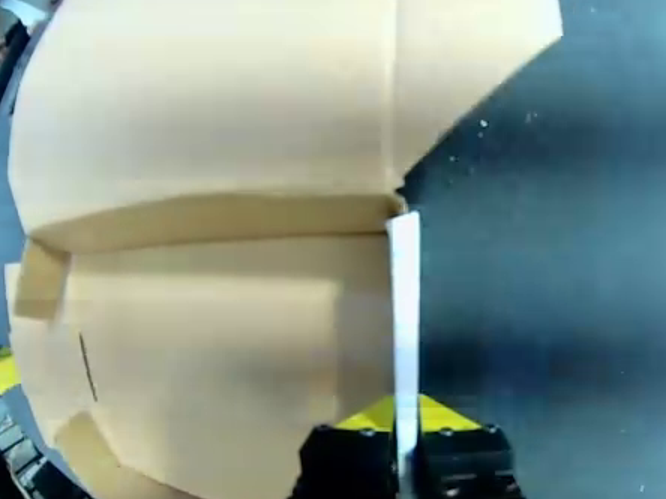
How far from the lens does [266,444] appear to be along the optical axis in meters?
0.115

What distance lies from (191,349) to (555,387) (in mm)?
151

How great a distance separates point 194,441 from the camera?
12.5cm

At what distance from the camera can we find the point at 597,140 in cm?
8.6

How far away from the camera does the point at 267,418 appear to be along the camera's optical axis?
0.114 metres

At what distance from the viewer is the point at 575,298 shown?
89mm

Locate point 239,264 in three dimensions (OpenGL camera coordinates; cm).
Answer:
(-3.6, -0.5, -11.5)

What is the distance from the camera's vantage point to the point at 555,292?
0.091m

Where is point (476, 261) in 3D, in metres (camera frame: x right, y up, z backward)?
(0.048, -0.004, -0.098)

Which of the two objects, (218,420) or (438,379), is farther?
(218,420)

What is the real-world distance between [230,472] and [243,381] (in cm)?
5.7

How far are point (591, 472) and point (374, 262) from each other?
14.9 centimetres

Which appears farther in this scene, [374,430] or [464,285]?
[464,285]

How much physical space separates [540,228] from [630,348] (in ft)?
0.230

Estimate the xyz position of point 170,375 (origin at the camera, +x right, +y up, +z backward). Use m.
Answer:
(-0.080, -0.055, -0.126)

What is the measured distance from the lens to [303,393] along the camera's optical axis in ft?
0.362

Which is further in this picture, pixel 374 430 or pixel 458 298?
pixel 458 298

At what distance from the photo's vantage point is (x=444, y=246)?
10.1 cm

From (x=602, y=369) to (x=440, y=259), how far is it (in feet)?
0.278

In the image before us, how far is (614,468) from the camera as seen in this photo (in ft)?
0.259

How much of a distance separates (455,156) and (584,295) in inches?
2.82
